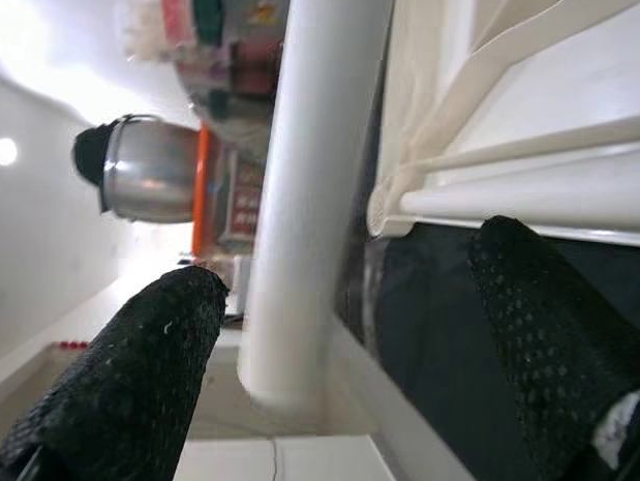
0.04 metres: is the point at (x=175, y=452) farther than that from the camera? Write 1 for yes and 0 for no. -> 1
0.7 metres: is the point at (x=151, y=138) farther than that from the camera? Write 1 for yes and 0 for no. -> 1
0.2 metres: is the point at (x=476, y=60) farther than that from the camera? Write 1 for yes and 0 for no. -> 1
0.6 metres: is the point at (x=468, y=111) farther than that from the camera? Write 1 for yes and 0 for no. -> 0
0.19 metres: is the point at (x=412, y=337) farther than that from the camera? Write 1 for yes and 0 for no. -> 1
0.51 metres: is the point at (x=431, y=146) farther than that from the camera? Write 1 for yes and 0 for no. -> 0
